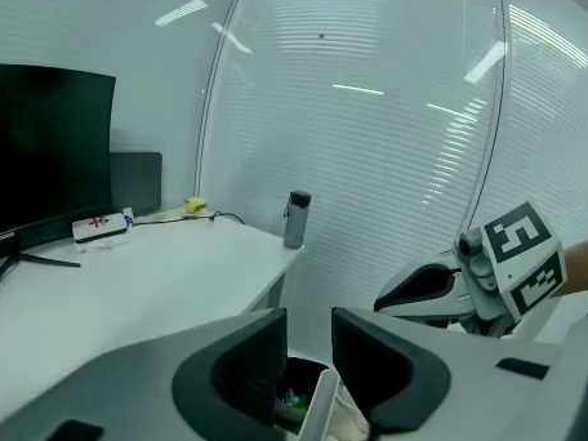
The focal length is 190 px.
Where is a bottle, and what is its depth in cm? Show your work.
Position in the image: (298, 204)
Endpoints: (289, 246), (300, 191)
Span in pixels = √((300 − 289)² + (246 − 191)²) = 56 px
Actual span ≈ 20.2 cm
Distance from the camera = focal length × actual span ÷ span in pixels = 190 × 20.2 ÷ 56 = 68.5 cm
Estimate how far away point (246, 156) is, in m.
0.791
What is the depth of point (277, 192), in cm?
78.4
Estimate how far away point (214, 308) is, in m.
0.358
